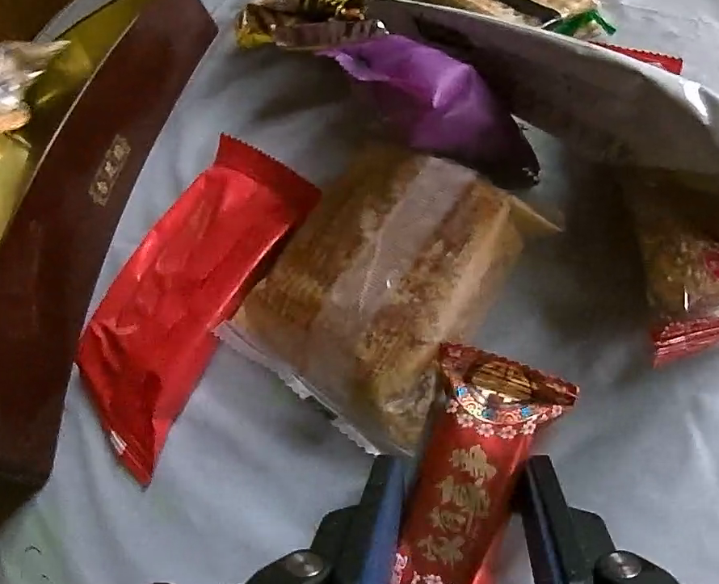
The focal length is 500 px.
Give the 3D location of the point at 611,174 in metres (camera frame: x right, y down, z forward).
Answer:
(0.082, -0.041, 0.147)

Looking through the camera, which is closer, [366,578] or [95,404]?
[366,578]

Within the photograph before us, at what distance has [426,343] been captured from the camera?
0.120 metres

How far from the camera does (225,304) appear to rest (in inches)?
6.16

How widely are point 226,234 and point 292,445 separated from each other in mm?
74

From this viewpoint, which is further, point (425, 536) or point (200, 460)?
point (200, 460)

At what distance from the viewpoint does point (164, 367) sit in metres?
0.153

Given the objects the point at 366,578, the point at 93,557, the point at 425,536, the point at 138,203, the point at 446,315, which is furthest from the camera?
the point at 138,203

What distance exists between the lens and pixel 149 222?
0.690 feet

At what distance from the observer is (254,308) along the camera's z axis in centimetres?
14.7

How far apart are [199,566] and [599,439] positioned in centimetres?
12.7

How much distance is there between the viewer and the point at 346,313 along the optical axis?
0.128 meters

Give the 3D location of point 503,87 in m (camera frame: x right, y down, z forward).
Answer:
(0.043, -0.066, 0.143)

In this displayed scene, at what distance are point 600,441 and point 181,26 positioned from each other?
28.7 centimetres

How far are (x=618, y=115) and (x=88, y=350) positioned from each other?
0.192 m

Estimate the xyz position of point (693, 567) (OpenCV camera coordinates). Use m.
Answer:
(0.082, 0.070, 0.091)

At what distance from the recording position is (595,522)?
7.9 cm

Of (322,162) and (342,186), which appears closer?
(342,186)

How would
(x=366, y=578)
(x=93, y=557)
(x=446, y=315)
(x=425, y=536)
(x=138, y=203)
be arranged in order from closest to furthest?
(x=366, y=578) → (x=425, y=536) → (x=446, y=315) → (x=93, y=557) → (x=138, y=203)

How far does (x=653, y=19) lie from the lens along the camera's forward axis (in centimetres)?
17.9

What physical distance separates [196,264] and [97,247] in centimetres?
7.6

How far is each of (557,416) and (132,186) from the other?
215 millimetres

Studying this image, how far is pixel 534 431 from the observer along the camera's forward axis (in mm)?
107
